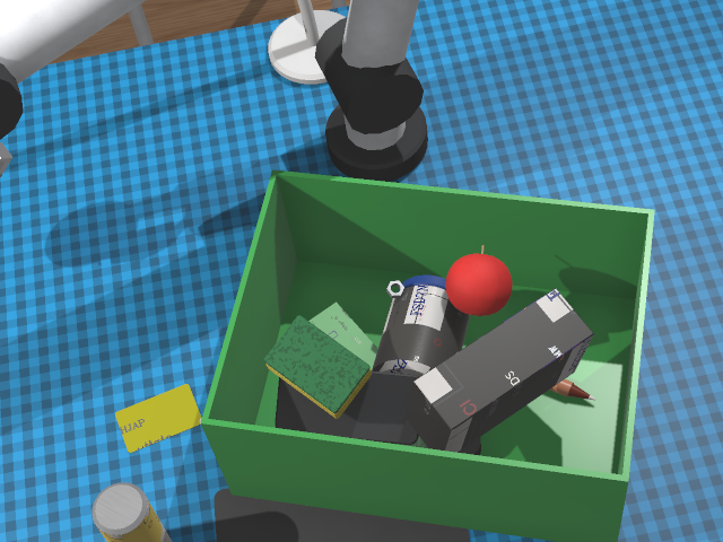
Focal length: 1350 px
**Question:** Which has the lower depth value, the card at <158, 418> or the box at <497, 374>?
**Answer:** the box

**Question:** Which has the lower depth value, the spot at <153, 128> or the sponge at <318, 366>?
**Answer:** the sponge at <318, 366>

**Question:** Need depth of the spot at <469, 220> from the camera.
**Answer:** 4.7 ft

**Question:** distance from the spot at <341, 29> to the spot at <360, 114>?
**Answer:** 0.3 ft

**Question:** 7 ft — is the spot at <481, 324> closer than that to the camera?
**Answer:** yes

